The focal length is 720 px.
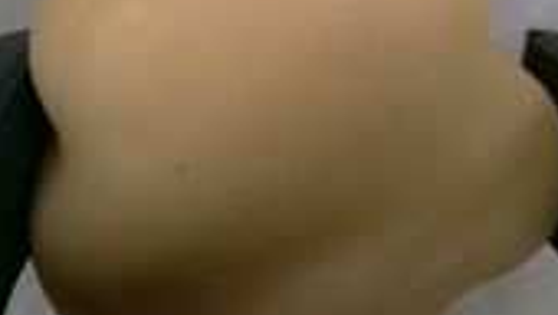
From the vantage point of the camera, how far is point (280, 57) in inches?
2.74

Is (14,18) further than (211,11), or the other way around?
(14,18)

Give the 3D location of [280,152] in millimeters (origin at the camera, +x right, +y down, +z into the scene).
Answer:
(0, -1, 73)

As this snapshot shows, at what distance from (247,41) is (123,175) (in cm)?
1.9

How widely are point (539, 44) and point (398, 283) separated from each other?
1.64 inches

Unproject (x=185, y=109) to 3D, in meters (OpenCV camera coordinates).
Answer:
(-0.009, -0.005, 0.071)

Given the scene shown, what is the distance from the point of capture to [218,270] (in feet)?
0.26

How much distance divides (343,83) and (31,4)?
0.173ft

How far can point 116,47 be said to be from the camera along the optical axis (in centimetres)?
6.9

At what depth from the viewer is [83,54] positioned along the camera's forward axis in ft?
0.23

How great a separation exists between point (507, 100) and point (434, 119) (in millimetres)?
10

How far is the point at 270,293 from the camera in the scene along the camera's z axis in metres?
0.08

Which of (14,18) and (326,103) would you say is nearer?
(326,103)

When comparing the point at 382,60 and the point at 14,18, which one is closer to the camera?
the point at 382,60

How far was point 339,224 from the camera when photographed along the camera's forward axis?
3.07 inches

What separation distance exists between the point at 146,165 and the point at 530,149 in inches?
1.69

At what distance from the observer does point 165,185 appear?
0.07 m

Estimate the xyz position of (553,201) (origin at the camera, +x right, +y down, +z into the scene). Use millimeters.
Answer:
(32, 5, 86)

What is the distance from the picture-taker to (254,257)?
0.08 meters

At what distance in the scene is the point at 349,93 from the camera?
0.07 metres
